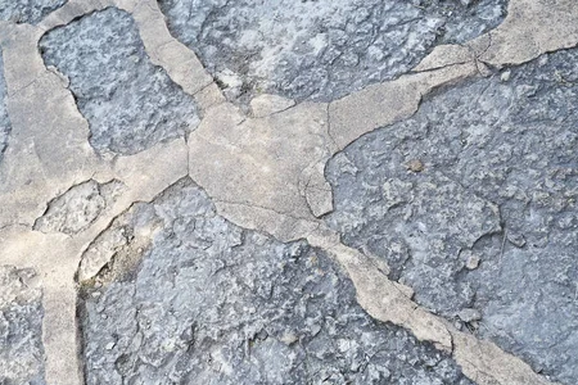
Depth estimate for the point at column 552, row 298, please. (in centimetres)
142

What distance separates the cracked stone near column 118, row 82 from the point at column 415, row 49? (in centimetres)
46

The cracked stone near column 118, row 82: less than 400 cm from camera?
yes

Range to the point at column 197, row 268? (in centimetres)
154

